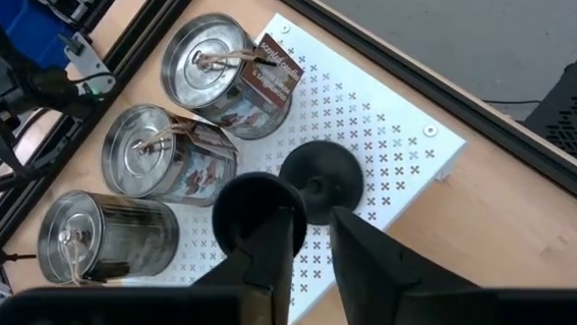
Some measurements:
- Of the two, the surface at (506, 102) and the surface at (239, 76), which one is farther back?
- The surface at (506, 102).
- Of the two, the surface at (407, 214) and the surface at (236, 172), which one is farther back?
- The surface at (407, 214).
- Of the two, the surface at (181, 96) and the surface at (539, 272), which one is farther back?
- The surface at (539, 272).
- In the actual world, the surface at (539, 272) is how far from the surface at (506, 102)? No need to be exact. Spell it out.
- One hundred centimetres.
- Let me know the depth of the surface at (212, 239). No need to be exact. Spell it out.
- Thirty-one centimetres.
